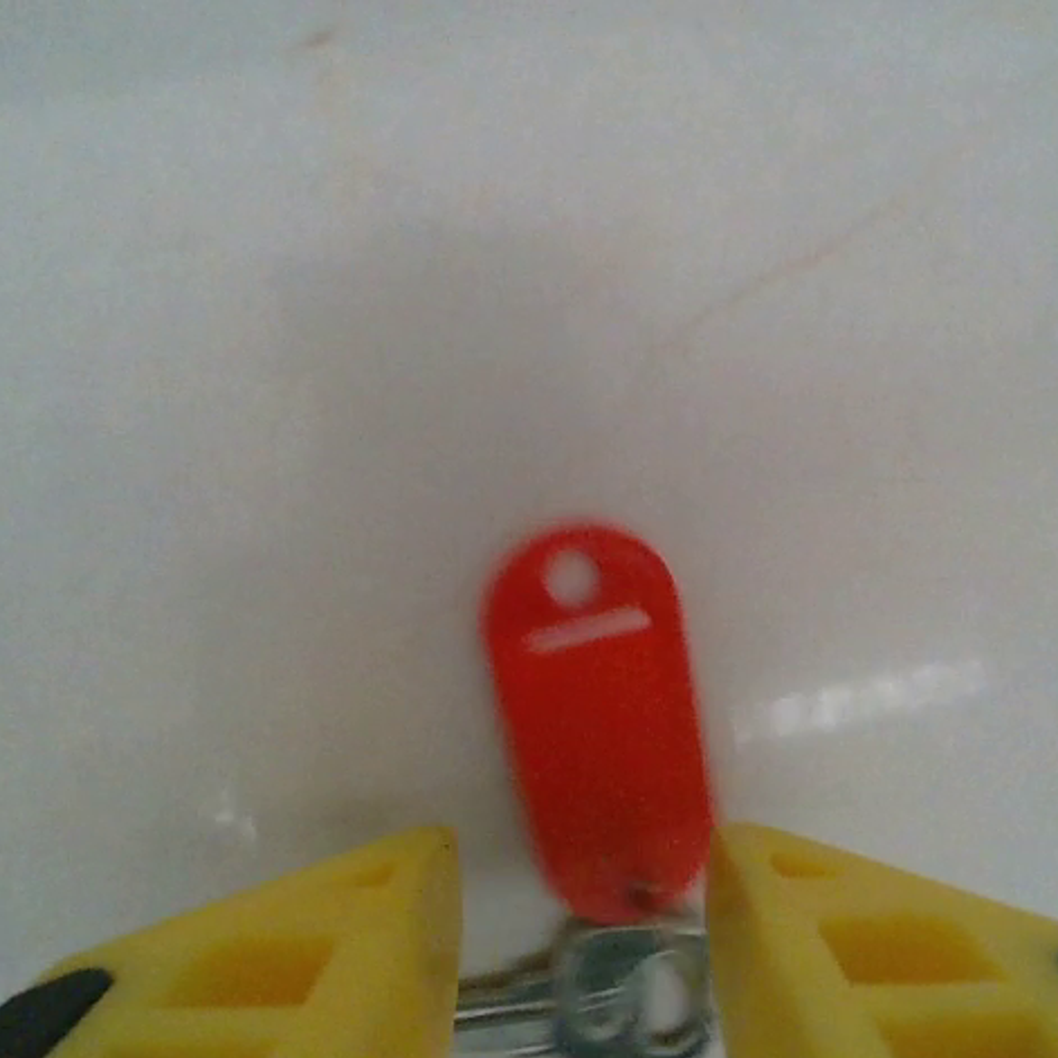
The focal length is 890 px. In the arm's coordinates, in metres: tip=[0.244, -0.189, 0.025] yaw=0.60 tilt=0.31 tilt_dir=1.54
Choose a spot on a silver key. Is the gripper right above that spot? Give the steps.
Silver key: pixel (578, 1000)
Where the gripper would land: (573, 841)
Gap right in the picture: about 0.001 m
Gap up in the picture: about -0.022 m
Picture right, in the arm's axes = (cos(yaw), sin(yaw)) = (cos(0.60), sin(0.60)) = (0.825, 0.565)
Picture up, in the arm's axes = (-sin(yaw), cos(yaw)) = (-0.565, 0.825)
Move = gap right * picture right + gap up * picture up = 0.001 * (0.825, 0.565) + (-0.022) * (-0.565, 0.825) = (0.013, -0.018) m
New position = tip + move = (0.244, -0.189) + (0.013, -0.018) = (0.257, -0.207) m
Distance to move = sqrt(0.013^2 + (-0.018)^2) = 0.022 m
Lined up (within 0.02 m)? 0.022 >= 0.02, so no
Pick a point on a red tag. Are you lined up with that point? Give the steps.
Red tag: pixel (582, 630)
Where the gripper would land: (573, 841)
Gap right in the picture: about 0.002 m
Gap up in the picture: about 0.024 m
Picture right, in the arm's axes = (cos(yaw), sin(yaw)) = (cos(0.60), sin(0.60)) = (0.825, 0.565)
Picture up, in the arm's axes = (-sin(yaw), cos(yaw)) = (-0.565, 0.825)
Move = gap right * picture right + gap up * picture up = 0.002 * (0.825, 0.565) + 0.024 * (-0.565, 0.825) = (-0.012, 0.021) m
New position = tip + move = (0.244, -0.189) + (-0.012, 0.021) = (0.232, -0.168) m
Distance to move = sqrt((-0.012)^2 + 0.021^2) = 0.024 m
Lined up (within 0.02 m)? 0.024 >= 0.02, so no
